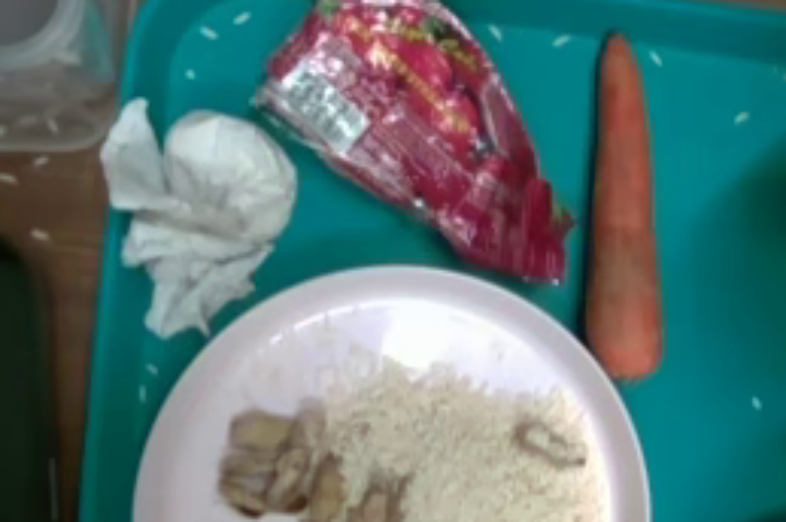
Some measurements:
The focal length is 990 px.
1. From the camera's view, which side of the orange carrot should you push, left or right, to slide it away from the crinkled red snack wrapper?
left
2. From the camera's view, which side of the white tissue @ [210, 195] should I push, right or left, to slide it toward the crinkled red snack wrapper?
left
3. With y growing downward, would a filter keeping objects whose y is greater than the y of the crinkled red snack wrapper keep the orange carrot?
yes
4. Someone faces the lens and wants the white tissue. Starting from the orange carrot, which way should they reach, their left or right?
right
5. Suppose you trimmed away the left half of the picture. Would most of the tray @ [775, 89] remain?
yes
